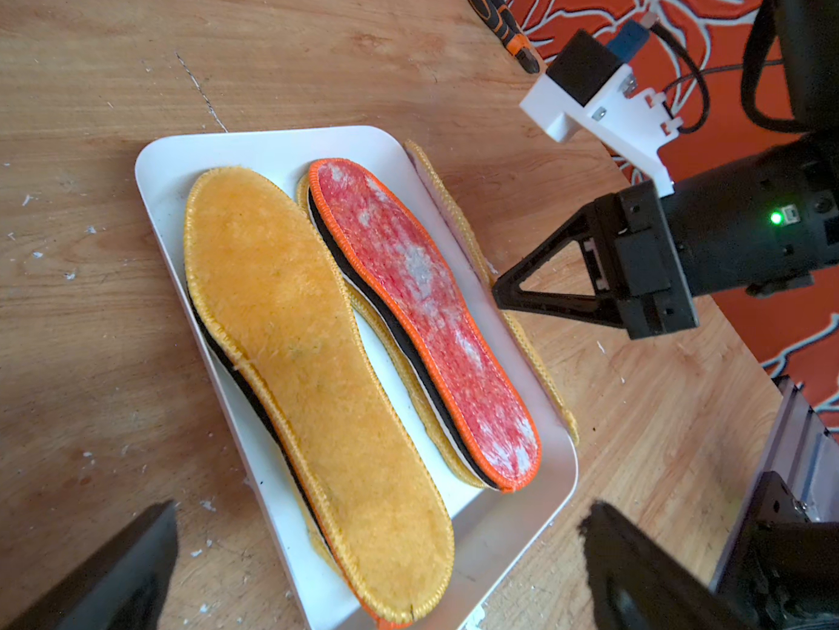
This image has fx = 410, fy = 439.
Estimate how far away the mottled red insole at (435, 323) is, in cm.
25.9
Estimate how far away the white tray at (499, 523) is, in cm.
26.3
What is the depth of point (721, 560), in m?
0.337
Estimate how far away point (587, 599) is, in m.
0.265
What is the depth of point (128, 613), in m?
0.082
